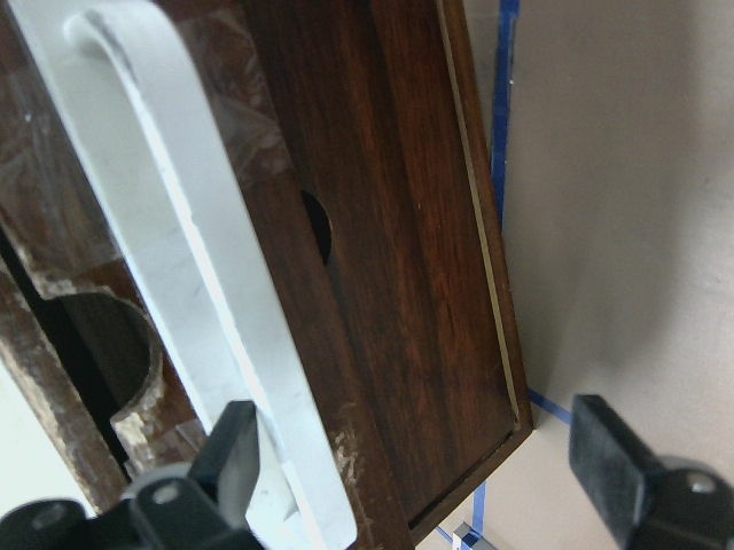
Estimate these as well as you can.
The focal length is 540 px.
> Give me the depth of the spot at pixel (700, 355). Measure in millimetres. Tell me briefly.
The spot at pixel (700, 355) appears at a camera distance of 219 mm.
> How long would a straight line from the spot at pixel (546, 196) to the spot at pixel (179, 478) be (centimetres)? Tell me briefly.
distance from the spot at pixel (546, 196) to the spot at pixel (179, 478) is roughly 19.3 cm
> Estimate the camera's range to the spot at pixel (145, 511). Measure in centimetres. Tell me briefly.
The spot at pixel (145, 511) is at a depth of 9.4 cm.
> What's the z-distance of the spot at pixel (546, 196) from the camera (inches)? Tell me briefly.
From where the picture was taken, the spot at pixel (546, 196) is about 9.5 in away.
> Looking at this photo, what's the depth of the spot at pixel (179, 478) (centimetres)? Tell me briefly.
The range from the camera to the spot at pixel (179, 478) is 10.5 cm.
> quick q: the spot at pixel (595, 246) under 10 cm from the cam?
no
